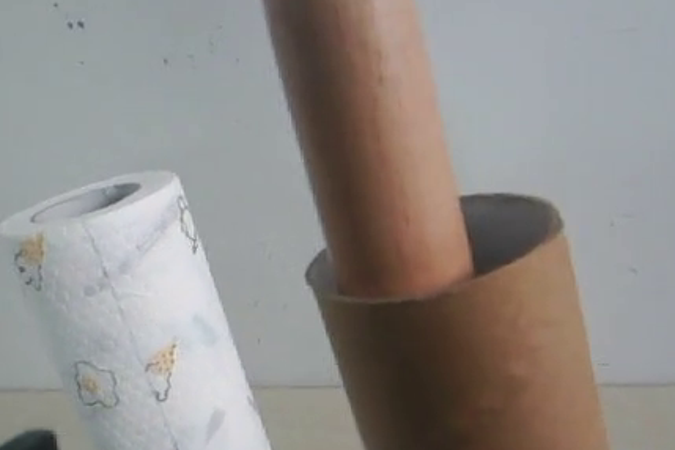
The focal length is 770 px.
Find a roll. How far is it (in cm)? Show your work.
Pixel: (109, 261)
Opposite edges: (95, 449), (251, 391)
Apparent size = √((251 − 95)² + (449 − 391)²) = 166 px
Actual size ≈ 7.8 cm
Distance from the camera = focal length × actual size / apparent size = 770 × 7.8 / 166 = 36.2 cm
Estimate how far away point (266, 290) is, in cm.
62.6
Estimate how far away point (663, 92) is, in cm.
45.3
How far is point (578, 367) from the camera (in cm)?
14.3
